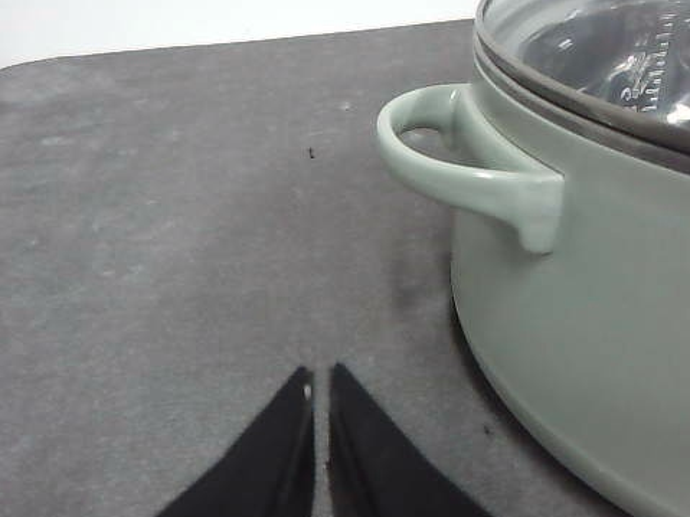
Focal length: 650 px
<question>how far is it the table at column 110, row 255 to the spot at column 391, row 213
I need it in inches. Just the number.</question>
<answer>6.6</answer>
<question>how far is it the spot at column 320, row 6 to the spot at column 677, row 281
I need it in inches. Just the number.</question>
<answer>24.2</answer>
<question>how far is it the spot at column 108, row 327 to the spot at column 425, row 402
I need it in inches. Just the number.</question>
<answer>6.4</answer>
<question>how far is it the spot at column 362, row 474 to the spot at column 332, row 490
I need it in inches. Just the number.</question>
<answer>6.6</answer>
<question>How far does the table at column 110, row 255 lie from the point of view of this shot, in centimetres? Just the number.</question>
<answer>38.1</answer>
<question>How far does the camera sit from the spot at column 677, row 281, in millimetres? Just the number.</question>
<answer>157</answer>
